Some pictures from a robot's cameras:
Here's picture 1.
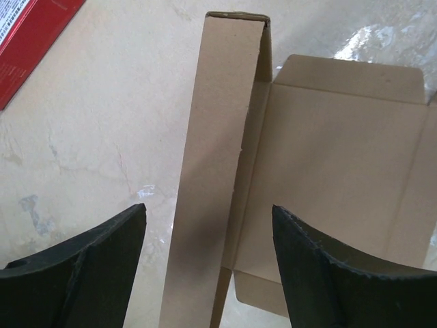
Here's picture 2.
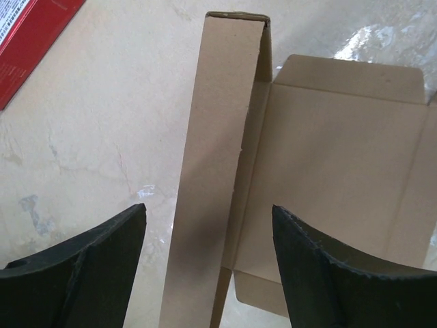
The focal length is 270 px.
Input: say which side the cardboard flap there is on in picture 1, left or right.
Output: right
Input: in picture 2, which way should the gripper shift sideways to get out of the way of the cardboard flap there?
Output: left
